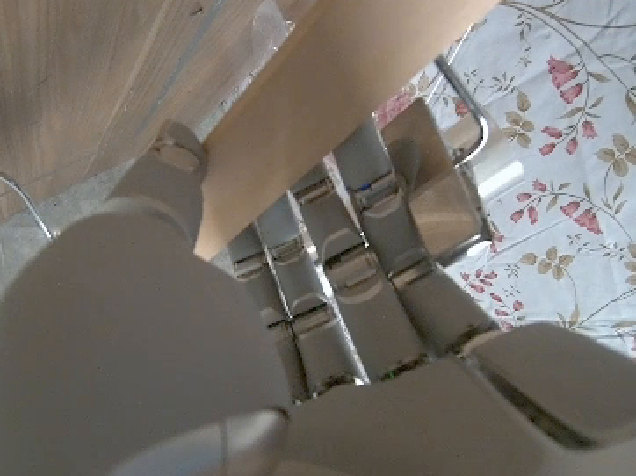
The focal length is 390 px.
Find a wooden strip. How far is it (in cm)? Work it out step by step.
Location: (396, 9)
Edge pixels: (293, 33), (368, 117)
Size in the image = sqrt((368 - 293)**2 + (117 - 33)**2) = 113 px
Actual size ~ 2.8 cm
Depth = focal length * actual size / size in the image = 390 * 2.8 / 113 = 9.7 cm
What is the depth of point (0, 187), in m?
0.608
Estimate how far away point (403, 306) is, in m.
0.108
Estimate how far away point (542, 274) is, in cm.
63.6
